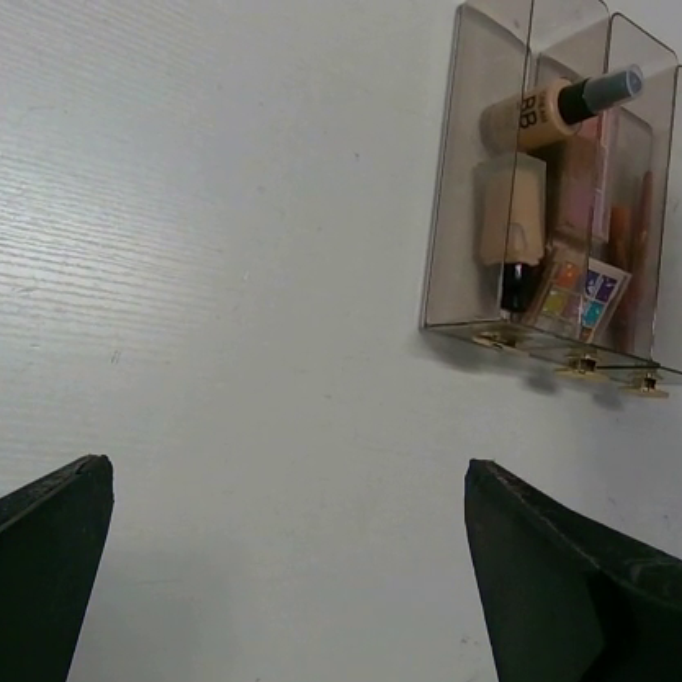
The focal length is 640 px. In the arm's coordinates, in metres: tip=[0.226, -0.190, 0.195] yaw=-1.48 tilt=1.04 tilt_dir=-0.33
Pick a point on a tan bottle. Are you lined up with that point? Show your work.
Tan bottle: pixel (551, 113)
Spot straight below the gripper: (76, 440)
Gap right in the picture ≈ 0.263 m
Gap up in the picture ≈ 0.198 m
Picture right, in the arm's axes = (cos(yaw), sin(yaw)) = (cos(-1.48), sin(-1.48)) = (0.091, -0.996)
Picture up, in the arm's axes = (-sin(yaw), cos(yaw)) = (0.996, 0.091)
Move = gap right × picture right + gap up × picture up = 0.263 × (0.091, -0.996) + 0.198 × (0.996, 0.091) = (0.221, -0.244) m
New position = tip + move = (0.226, -0.190) + (0.221, -0.244) = (0.447, -0.434) m
Distance to move = √(0.221² + (-0.244)²) = 0.329 m
Lined up (within 0.02 m)? 0.329 ≥ 0.02, so no
